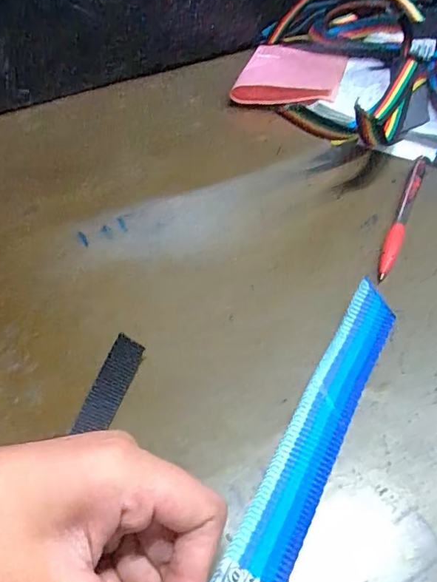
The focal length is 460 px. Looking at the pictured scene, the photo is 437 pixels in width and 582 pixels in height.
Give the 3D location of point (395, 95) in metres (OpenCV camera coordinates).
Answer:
(0.148, -0.164, 0.395)

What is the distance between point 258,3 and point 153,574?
0.518 meters

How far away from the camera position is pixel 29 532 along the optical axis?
0.140 m

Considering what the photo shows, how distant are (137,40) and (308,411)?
1.369ft

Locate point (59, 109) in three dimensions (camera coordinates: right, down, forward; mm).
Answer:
(-166, -189, 482)

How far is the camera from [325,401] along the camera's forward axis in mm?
226

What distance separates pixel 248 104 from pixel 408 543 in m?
0.365

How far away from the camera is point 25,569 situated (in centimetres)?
13.5

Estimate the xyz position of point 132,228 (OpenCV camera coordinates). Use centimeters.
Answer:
(-6.0, -4.4, 32.4)

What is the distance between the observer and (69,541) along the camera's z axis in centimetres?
14.5

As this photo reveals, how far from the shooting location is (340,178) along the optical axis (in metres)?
0.356

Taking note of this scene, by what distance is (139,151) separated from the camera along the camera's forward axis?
1.894 feet

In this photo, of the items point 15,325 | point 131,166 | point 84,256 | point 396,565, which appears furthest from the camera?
point 131,166

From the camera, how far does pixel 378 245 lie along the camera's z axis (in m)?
0.301

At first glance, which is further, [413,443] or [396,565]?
[413,443]

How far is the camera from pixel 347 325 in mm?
257

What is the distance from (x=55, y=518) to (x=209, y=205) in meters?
0.229

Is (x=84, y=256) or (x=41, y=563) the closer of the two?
(x=41, y=563)

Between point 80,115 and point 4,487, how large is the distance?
0.444 meters

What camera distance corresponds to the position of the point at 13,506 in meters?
0.143

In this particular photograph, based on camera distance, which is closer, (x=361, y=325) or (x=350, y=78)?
(x=361, y=325)

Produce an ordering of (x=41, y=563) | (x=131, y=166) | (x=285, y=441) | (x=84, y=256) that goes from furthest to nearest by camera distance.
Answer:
1. (x=131, y=166)
2. (x=84, y=256)
3. (x=285, y=441)
4. (x=41, y=563)

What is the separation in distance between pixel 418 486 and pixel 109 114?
18.58 inches
